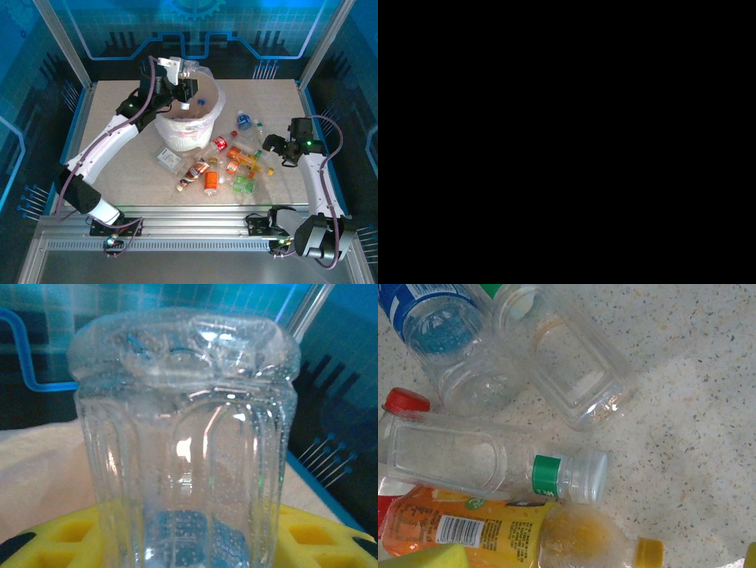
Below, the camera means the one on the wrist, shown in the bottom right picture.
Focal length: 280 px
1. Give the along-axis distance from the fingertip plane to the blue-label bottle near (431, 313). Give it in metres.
0.154 m
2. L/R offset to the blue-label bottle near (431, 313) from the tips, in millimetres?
123 mm left
